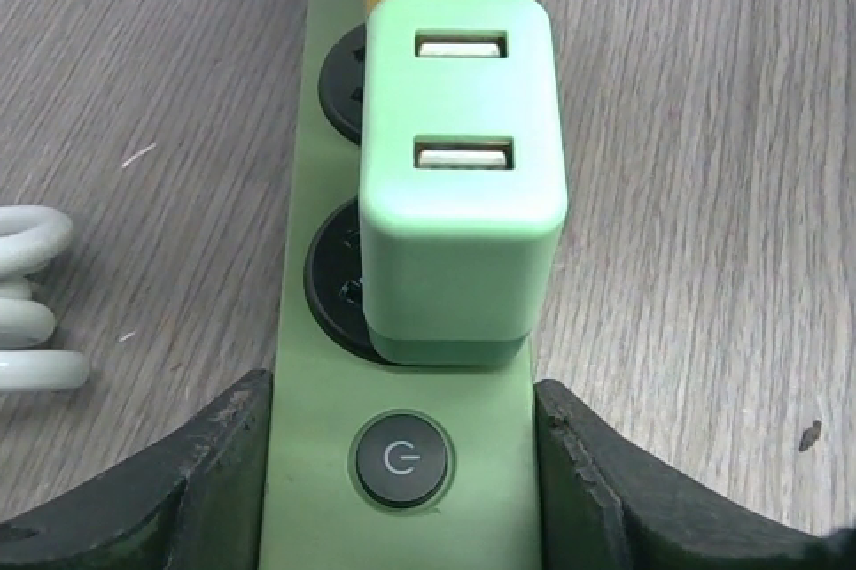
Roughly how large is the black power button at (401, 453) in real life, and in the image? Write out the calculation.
Physical span ≈ 1.5 cm
Edges: (401, 415), (401, 507)
Apparent span = 507 − 415 = 92 px
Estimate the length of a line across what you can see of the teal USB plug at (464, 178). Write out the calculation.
Physical span ≈ 2.5 cm
Edges: (360, 178), (564, 178)
Apparent span = 564 − 360 = 204 px
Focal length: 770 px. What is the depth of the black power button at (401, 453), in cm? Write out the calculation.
Depth = focal length × physical span / apparent span = 770 × 1.5 / 92 = 12.6 cm
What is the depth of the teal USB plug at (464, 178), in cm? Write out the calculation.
Depth = focal length × physical span / apparent span = 770 × 2.5 / 204 = 9.4 cm
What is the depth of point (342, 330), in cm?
13.3
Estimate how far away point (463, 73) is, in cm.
10.1
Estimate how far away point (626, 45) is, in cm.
20.4
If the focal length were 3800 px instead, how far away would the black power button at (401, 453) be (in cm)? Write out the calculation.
Depth = focal length × physical span / apparent span = 3800 × 1.5 / 92 = 62.0 cm
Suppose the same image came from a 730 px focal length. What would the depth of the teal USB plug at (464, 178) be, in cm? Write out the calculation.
Depth = focal length × physical span / apparent span = 730 × 2.5 / 204 = 8.9 cm
